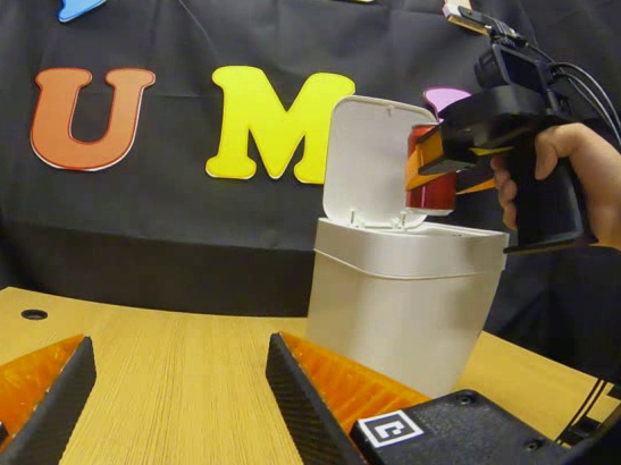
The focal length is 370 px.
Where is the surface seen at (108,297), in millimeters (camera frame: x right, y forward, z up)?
(-408, 660, -167)

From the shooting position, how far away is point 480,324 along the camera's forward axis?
35.8cm

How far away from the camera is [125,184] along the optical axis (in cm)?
66.5

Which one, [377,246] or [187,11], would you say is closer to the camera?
[377,246]

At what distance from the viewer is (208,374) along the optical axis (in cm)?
47.1

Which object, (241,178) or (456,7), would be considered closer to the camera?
(241,178)

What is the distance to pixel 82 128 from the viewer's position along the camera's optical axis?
24.83 inches

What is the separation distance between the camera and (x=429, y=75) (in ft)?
2.944

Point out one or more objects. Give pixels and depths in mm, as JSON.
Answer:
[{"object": "bin", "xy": [396, 309], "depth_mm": 309}]

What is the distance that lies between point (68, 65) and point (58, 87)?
72 millimetres

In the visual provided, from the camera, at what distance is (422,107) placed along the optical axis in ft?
2.908

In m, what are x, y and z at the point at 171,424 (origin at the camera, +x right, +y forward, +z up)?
(-0.131, 0.336, -0.253)

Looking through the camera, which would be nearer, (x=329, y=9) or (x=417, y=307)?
(x=417, y=307)

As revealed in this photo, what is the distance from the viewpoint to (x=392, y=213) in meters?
0.508

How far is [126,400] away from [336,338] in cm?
26.0

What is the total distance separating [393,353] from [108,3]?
0.994m

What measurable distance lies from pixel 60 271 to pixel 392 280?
2.189 ft

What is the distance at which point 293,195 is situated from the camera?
77.1 centimetres
